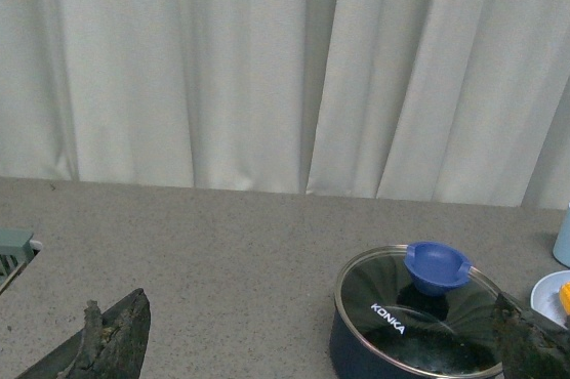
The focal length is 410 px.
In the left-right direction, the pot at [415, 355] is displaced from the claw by 102 mm to the right.
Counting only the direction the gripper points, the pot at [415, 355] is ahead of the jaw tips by 159 mm.
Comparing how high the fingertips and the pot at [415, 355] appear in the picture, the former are higher.
